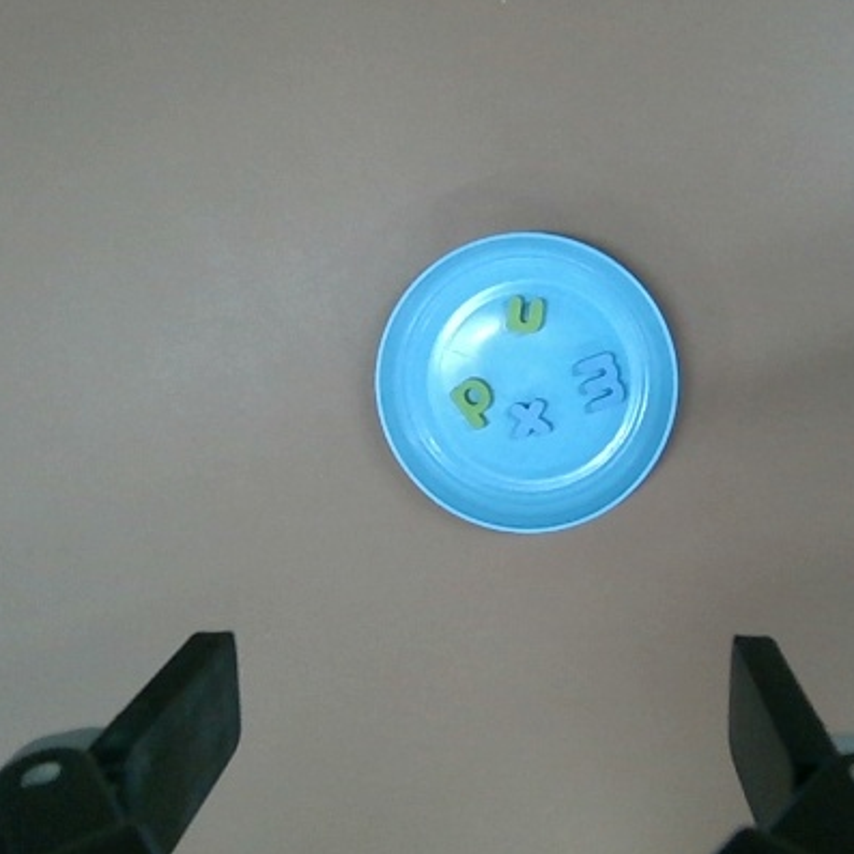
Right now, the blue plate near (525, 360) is 412 mm from the gripper tips.
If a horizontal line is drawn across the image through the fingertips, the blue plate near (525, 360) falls above it.
